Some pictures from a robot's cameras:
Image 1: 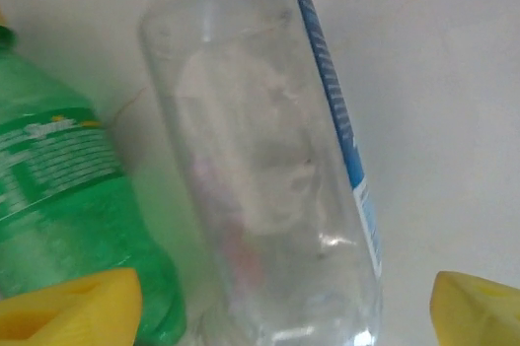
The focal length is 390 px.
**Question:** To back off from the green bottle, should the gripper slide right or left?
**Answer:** right

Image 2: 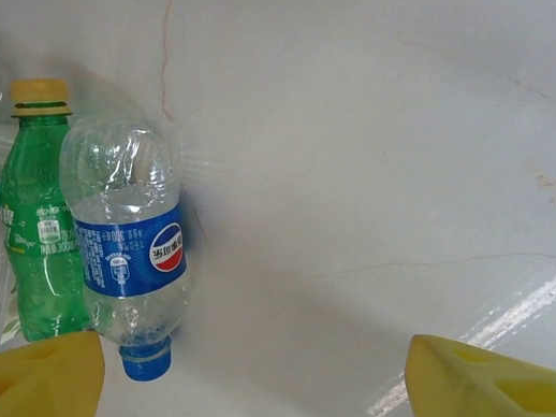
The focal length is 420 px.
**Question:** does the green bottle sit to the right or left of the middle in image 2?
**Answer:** left

